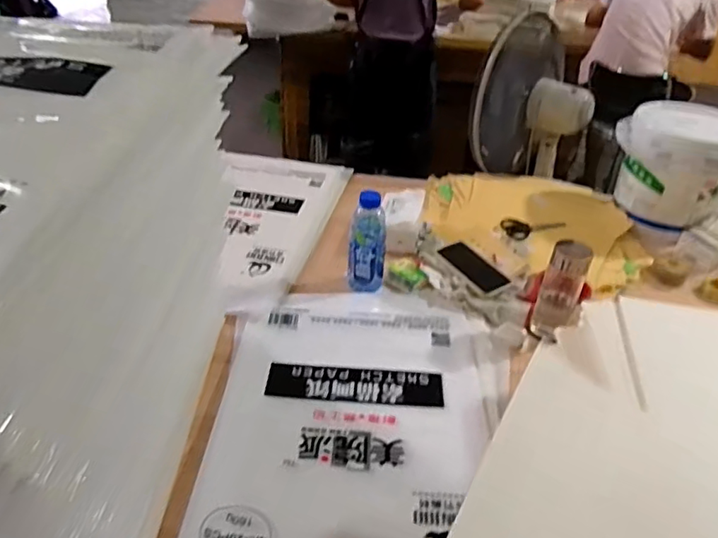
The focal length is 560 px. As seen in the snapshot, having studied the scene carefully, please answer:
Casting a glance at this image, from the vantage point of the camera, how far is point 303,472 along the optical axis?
29.74 inches

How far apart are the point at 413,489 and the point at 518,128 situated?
100.9cm

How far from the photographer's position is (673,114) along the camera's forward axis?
1208 millimetres

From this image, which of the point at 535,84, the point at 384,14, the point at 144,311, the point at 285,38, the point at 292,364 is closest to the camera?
the point at 144,311

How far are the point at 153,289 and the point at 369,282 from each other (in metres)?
0.545

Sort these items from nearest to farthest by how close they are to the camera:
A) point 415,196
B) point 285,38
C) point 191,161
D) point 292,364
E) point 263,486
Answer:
point 191,161 → point 263,486 → point 292,364 → point 415,196 → point 285,38

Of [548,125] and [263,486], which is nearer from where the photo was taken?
[263,486]

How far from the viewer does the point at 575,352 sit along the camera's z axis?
80.9 cm

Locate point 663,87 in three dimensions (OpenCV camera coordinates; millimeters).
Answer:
(1064, -636, 1966)

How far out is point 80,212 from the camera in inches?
15.46

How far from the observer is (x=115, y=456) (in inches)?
20.21

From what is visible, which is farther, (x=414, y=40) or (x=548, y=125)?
(x=414, y=40)

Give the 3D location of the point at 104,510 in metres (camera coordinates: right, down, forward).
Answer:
(-0.241, 0.229, 0.533)

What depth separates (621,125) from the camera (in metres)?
1.250

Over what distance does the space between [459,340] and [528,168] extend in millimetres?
705

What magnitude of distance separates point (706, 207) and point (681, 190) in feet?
0.246

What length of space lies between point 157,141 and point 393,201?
731 mm

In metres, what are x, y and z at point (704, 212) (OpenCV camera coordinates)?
(0.743, -0.122, 1.208)

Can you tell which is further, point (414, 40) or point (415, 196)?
point (414, 40)

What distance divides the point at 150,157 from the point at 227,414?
43.1cm

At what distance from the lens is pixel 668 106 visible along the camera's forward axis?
123.7 centimetres

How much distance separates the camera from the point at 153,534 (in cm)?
66.7

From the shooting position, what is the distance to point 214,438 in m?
0.779
